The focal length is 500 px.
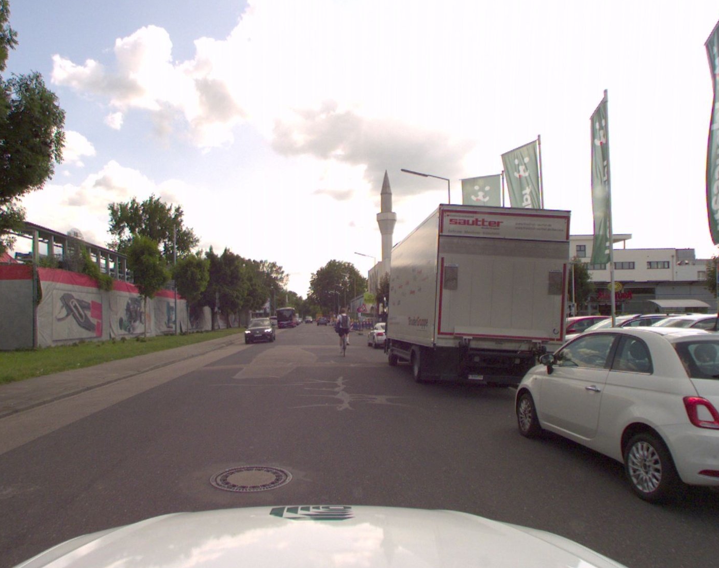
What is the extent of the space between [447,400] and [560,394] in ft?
11.6

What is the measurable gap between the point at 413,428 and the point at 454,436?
1.94 feet

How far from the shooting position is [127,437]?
6.03m

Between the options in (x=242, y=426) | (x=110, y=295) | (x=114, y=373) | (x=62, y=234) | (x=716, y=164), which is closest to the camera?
(x=242, y=426)

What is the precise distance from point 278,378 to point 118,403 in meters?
4.13

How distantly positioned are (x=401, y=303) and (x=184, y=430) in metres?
8.07

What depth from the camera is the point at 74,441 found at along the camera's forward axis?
5992mm

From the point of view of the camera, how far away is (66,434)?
645cm

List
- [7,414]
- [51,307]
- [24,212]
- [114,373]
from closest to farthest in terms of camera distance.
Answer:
[7,414] < [24,212] < [114,373] < [51,307]

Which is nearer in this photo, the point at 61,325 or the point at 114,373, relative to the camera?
the point at 114,373

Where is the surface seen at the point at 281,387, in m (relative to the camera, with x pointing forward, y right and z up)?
(10.63, -1.72, -2.23)

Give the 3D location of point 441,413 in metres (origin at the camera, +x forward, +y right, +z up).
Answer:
(8.00, 1.25, -2.04)

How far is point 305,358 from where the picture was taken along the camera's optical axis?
57.9 feet

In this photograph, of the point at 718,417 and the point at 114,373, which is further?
the point at 114,373

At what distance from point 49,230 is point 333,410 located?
23.8 m

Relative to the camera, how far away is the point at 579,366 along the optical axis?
5823mm

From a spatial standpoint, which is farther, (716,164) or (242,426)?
(716,164)

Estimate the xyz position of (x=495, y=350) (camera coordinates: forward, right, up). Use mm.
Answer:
(11345, 2924, -1470)

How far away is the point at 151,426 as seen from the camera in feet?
22.2

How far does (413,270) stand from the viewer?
480 inches

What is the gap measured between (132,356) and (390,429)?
17.4m

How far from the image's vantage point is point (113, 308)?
31317mm

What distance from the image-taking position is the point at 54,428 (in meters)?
6.89
